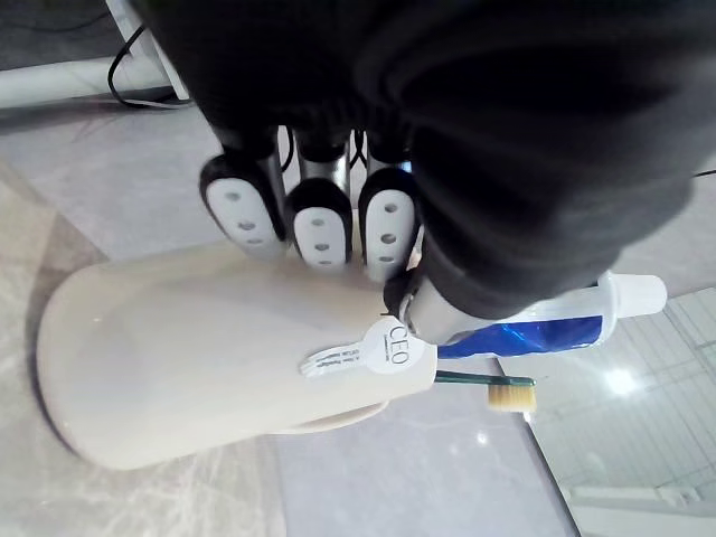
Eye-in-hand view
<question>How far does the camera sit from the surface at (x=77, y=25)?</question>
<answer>77.5 cm.</answer>
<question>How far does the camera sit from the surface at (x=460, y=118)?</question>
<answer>6.1 cm.</answer>
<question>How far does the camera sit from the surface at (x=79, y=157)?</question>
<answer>57.9 cm.</answer>
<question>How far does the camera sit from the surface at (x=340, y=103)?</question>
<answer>6.9 cm.</answer>
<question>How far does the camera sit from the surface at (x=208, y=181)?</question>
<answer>8.7 cm.</answer>
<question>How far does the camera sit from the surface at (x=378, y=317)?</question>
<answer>13.7 cm.</answer>
